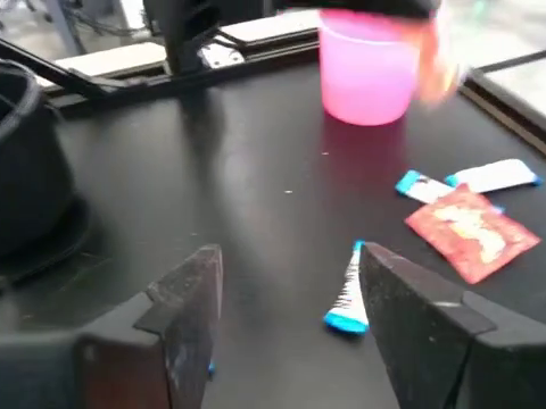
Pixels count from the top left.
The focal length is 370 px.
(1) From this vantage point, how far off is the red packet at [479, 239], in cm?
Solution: 33.6 centimetres
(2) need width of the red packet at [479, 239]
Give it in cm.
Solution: 8.2 centimetres
